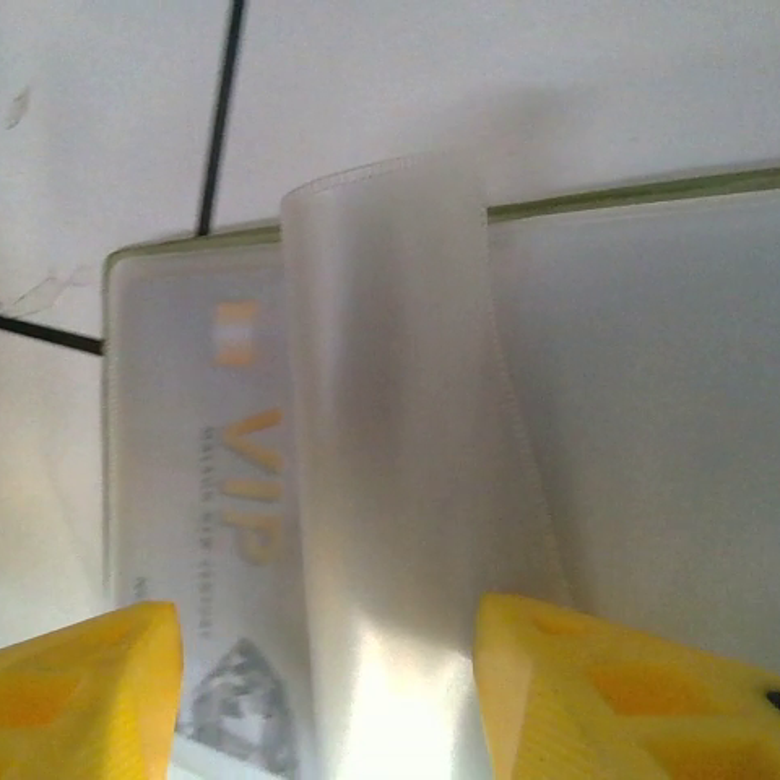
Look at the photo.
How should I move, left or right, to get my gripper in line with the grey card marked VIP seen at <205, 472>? Pretty sure it's left.
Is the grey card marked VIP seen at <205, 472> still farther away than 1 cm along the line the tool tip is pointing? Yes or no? yes
